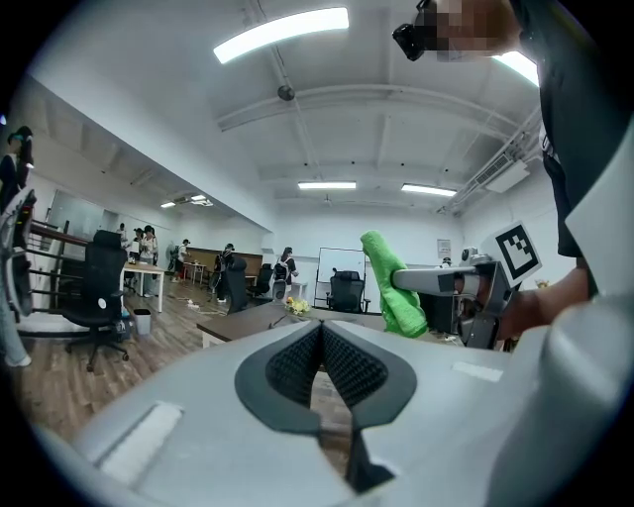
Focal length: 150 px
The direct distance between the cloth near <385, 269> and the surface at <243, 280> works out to 6.4 ft.
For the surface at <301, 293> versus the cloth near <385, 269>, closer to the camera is the cloth near <385, 269>.
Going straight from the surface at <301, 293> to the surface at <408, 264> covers 9.9 ft.
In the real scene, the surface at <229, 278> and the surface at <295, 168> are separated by 9.4 ft, point to point.
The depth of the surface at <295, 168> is 10.6 ft.
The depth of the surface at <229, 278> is 4.7 ft.
